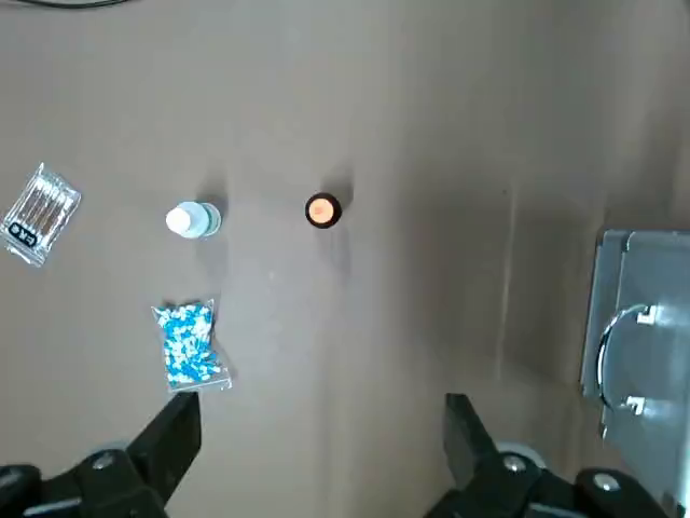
Tell me the along-axis distance from the gripper's tips to the lid at pixel (636,345). No need to be exact. -> ~11 inches
Quick one: lateral offset from the jaws to the lid at pixel (636,345)? No need to be exact. -> right: 12 inches
